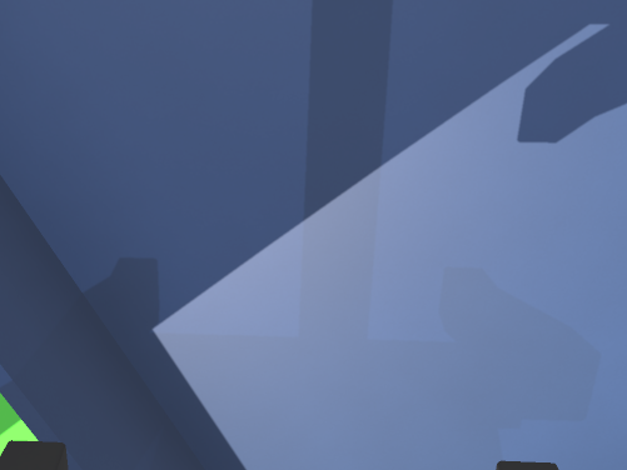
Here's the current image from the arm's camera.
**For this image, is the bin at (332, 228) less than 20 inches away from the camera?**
Yep

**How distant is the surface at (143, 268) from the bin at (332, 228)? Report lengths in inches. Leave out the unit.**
2.2

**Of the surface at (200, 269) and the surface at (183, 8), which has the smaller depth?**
surface at (183, 8)

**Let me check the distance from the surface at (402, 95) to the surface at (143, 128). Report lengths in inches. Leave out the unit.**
2.7

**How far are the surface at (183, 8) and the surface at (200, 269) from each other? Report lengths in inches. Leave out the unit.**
2.9

